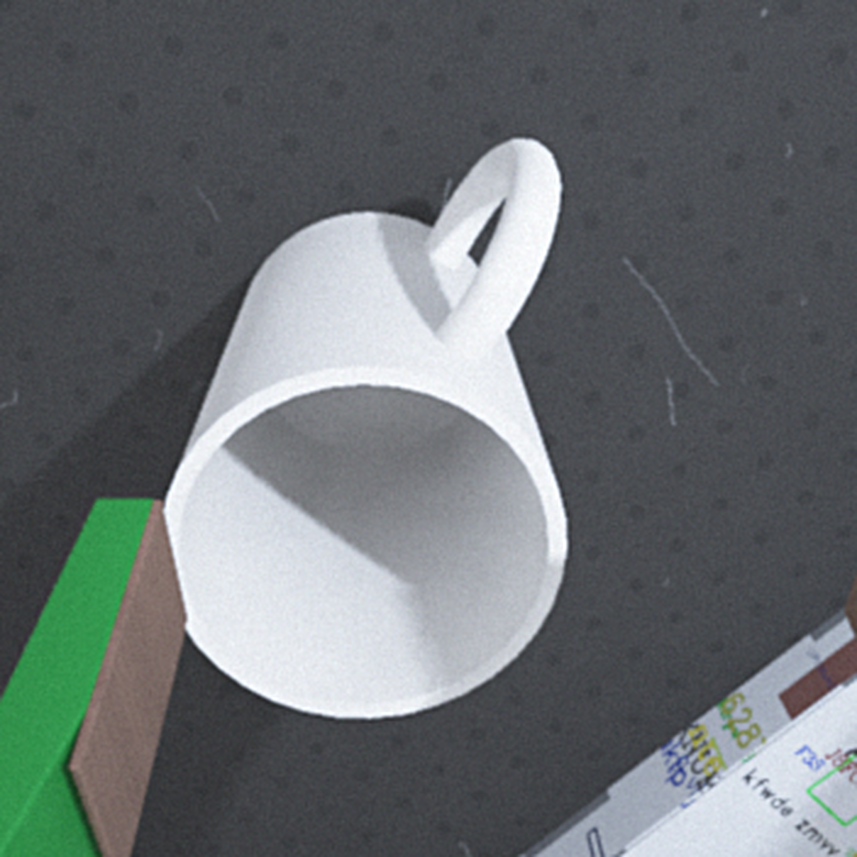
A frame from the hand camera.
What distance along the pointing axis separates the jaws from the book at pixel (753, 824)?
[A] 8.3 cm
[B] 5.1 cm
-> A
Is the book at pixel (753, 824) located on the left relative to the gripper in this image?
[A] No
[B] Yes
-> A
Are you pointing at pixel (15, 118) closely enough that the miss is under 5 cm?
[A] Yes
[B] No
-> B
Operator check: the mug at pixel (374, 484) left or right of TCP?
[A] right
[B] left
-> B
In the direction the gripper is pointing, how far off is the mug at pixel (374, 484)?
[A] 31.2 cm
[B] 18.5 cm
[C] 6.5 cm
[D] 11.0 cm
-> D
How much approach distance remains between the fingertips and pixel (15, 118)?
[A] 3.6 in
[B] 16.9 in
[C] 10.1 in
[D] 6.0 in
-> D
